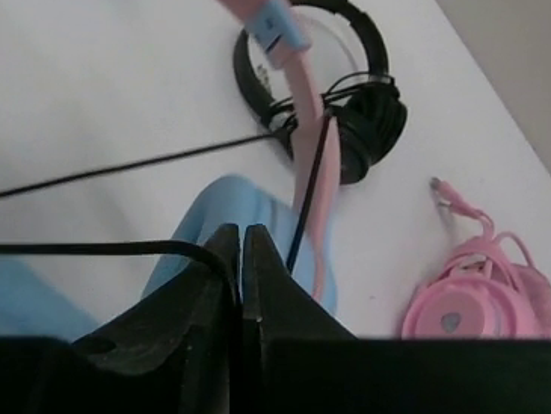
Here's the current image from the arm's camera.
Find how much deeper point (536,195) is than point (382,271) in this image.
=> About 0.181 m.
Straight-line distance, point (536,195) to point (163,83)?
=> About 0.481 m.
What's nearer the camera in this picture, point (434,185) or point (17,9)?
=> Point (17,9).
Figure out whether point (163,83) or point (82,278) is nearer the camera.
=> Point (82,278).
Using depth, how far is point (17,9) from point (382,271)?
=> About 0.356 m.
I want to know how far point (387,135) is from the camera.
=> About 0.484 m.
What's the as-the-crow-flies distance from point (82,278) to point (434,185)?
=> About 0.366 m.
